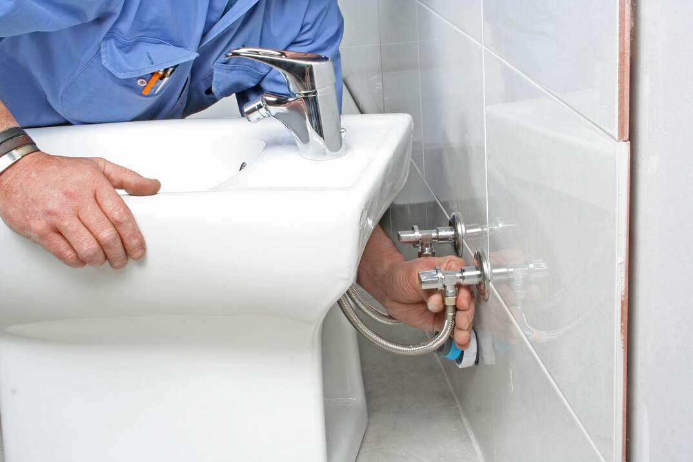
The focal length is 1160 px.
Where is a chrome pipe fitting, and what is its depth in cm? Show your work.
Pixel: (436, 237)
Opposite edges: (400, 242), (466, 232)
Size in pixels = √((466 - 400)² + (242 - 232)²) = 67 px
True size ≈ 8.5 cm
Depth = focal length · true size / size in pixels = 1160 · 8.5 / 67 = 147.2 cm
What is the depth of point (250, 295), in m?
1.192
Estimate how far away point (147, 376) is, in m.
1.325
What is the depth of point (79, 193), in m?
1.179
